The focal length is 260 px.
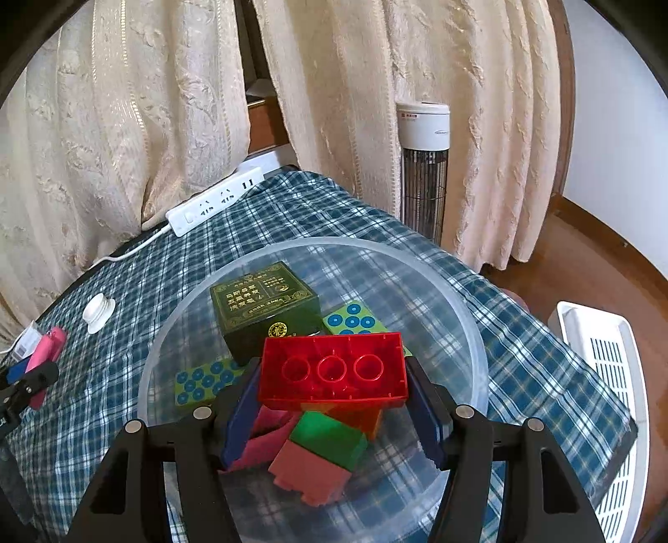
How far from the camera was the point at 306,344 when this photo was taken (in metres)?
0.11

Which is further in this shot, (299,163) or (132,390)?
(299,163)

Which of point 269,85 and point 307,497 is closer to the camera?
point 307,497

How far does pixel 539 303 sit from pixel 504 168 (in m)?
0.68

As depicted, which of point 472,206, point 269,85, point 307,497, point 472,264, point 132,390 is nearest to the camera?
point 307,497

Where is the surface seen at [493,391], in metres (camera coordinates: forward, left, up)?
(0.131, -0.098, -0.061)

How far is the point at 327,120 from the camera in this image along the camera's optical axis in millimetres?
427

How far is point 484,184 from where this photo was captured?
2.377 ft

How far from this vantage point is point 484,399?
10.4 cm

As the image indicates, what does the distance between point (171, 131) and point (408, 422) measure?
0.54 meters

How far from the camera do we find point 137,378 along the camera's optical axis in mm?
177

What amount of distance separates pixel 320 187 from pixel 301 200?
4.9 centimetres

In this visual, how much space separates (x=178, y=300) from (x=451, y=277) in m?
0.27

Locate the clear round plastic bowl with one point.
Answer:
(468, 334)

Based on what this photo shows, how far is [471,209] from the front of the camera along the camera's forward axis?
0.69 m

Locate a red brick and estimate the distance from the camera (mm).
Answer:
(333,372), 106 mm

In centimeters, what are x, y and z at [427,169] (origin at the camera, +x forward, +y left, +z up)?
(47.8, -19.5, 26.6)

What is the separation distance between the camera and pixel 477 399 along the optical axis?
10.4cm

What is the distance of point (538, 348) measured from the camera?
13.9 centimetres
